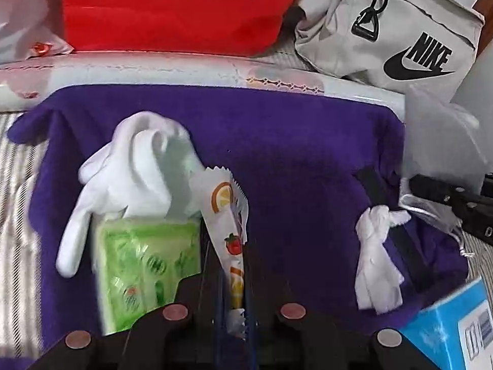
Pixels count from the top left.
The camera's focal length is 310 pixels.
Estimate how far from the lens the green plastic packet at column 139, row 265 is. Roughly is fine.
14 cm
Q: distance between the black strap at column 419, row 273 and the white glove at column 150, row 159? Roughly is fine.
26 cm
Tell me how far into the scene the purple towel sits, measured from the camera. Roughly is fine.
27 cm
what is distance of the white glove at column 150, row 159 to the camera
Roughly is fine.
16 cm
